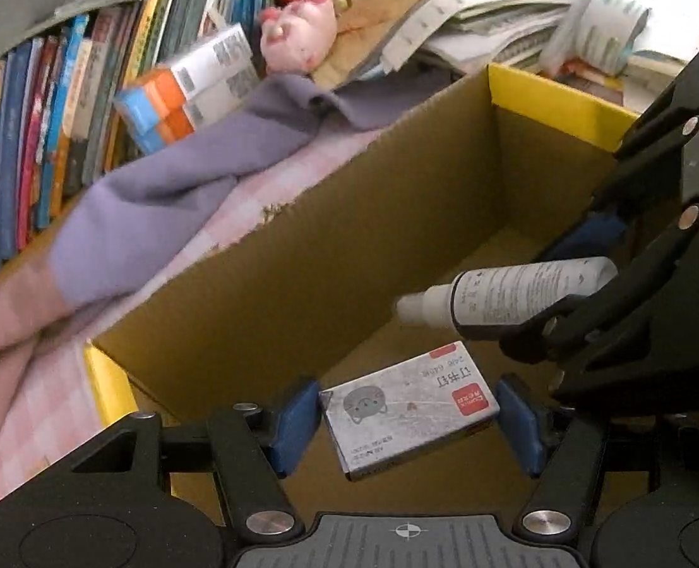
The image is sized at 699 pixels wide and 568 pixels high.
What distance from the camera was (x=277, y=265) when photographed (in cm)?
21.1

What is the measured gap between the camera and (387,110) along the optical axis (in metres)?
0.43

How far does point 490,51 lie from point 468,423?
32.8 centimetres

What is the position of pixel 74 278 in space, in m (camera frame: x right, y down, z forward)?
(-0.235, -0.003, 0.352)

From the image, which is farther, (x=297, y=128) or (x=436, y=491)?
(x=297, y=128)

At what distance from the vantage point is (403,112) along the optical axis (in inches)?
16.97

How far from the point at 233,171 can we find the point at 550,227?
0.29 meters

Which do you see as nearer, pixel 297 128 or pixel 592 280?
pixel 592 280

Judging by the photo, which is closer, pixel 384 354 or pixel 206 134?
pixel 384 354

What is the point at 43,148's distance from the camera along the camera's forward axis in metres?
0.42

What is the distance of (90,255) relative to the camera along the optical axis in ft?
1.18

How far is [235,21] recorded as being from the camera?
0.47 m

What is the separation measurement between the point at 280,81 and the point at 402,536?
1.485 feet

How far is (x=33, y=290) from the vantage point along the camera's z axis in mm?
342

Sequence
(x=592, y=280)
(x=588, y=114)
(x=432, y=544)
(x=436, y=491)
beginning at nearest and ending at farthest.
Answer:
1. (x=432, y=544)
2. (x=592, y=280)
3. (x=588, y=114)
4. (x=436, y=491)

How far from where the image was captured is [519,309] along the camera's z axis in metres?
0.18

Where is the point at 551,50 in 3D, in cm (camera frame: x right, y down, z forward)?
(17.1, -20.5, 34.7)

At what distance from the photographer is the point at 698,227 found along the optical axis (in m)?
0.09

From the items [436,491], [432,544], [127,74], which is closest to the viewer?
[432,544]

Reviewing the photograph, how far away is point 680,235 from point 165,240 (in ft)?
1.28

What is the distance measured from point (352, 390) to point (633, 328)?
87 millimetres

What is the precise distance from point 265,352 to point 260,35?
0.39 metres

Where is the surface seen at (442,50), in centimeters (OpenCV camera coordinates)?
(7.6, -20.4, 37.1)
